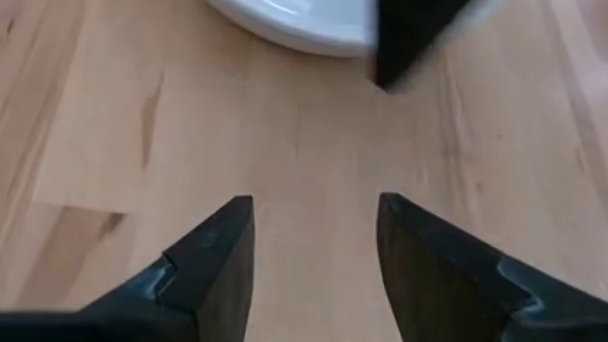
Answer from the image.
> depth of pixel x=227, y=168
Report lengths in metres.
0.216 m.
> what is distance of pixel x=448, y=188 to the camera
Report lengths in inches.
10.1 in.
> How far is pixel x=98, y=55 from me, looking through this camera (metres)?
0.215 m.
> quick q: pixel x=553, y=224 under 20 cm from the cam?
No.
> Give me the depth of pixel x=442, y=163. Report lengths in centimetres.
26.2 cm.
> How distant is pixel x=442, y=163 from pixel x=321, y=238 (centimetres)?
8.8 cm.
